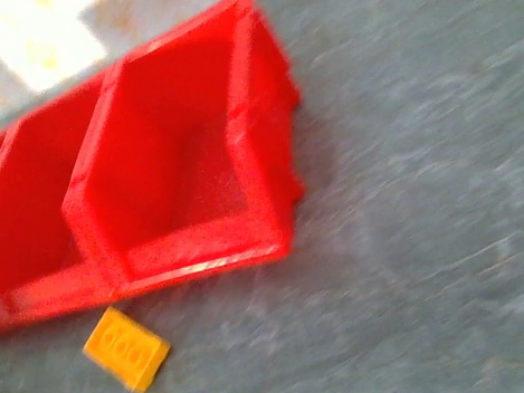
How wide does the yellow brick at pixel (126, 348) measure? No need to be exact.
It's about 4 cm across.
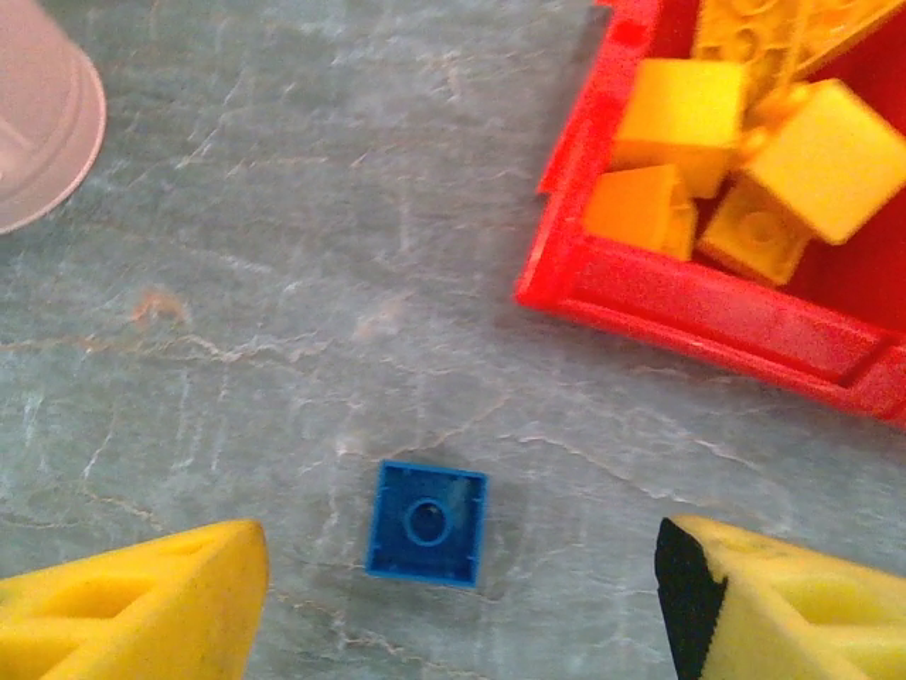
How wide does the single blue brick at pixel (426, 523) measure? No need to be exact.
It's about 3 cm across.
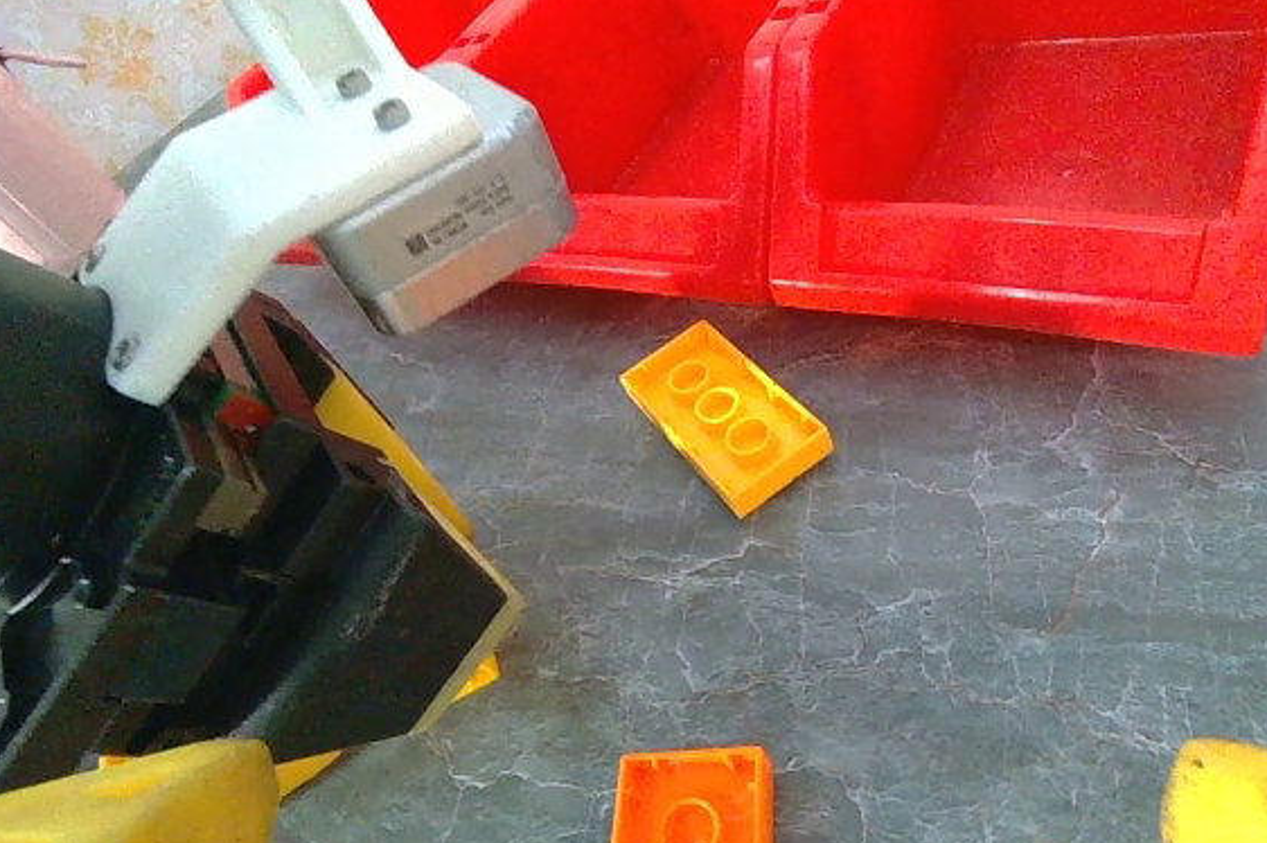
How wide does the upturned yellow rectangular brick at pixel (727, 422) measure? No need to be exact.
It's about 3 cm across.
